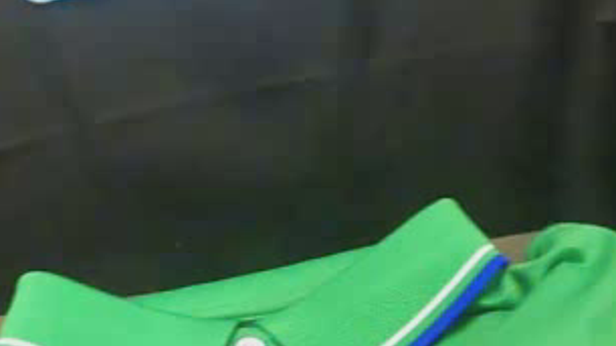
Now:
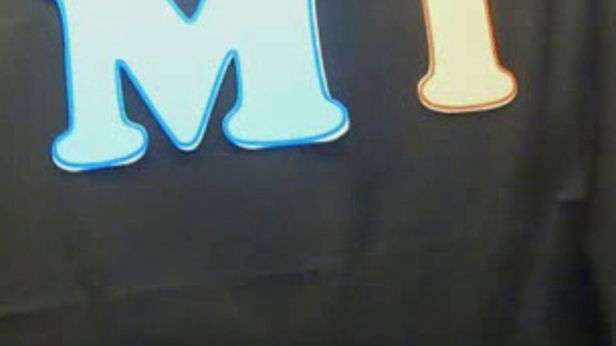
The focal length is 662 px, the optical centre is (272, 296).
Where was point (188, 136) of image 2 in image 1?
out of view
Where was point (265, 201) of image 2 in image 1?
[247, 10]
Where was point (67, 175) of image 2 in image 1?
[40, 7]
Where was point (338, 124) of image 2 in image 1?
out of view
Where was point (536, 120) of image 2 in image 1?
out of view
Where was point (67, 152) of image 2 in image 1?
out of view
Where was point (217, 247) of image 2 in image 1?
[201, 68]
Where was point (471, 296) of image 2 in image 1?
[499, 118]
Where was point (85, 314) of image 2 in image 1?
[71, 148]
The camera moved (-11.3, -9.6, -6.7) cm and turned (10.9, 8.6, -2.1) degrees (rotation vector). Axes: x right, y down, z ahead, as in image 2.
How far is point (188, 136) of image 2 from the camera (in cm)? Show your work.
Same point in image 1: out of view, so can't triangulate
Estimated depth ≈ 74.7 cm
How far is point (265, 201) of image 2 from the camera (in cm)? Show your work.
Same point in image 1: (247, 10)
Lens distortion: too large to triangulate
Estimated depth ≈ 79.3 cm
